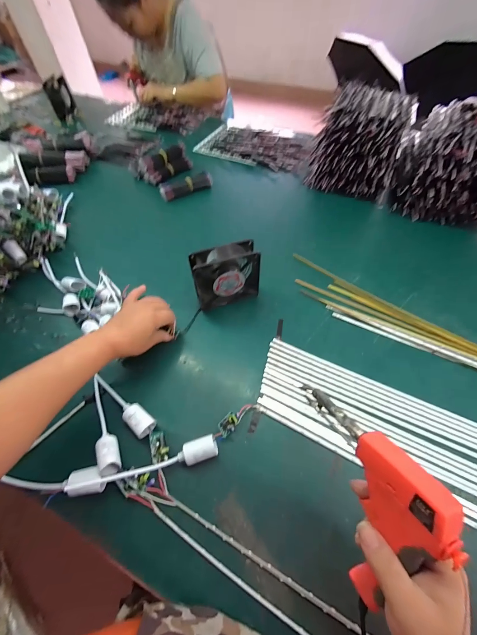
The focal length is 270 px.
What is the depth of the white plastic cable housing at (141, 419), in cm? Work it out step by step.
Edge pixels: (126, 405), (150, 433)
Actual size: about 5.4 cm
Apparent size = sqrt((150 - 126)^2 + (433 - 405)^2) = 37 px
Distance from the camera = focal length * actual size / apparent size = 270 * 5.4 / 37 = 39.4 cm
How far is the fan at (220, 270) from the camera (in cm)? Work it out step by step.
Edge pixels: (192, 279), (260, 262)
Actual size: about 13.1 cm
Apparent size = sqrt((260 - 192)^2 + (279 - 262)^2) = 70 px
Distance from the camera = focal length * actual size / apparent size = 270 * 13.1 / 70 = 50.5 cm
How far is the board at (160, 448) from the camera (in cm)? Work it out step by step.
Edge pixels: (155, 428), (160, 462)
Actual size: about 4.9 cm
Apparent size = sqrt((160 - 155)^2 + (462 - 428)^2) = 34 px
Distance from the camera = focal length * actual size / apparent size = 270 * 4.9 / 34 = 38.9 cm
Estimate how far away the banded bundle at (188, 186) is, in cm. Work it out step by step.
Edge pixels: (160, 195), (211, 178)
Actual size: about 15.5 cm
Apparent size = sqrt((211 - 160)^2 + (195 - 178)^2) = 54 px
Distance from the camera = focal length * actual size / apparent size = 270 * 15.5 / 54 = 77.5 cm
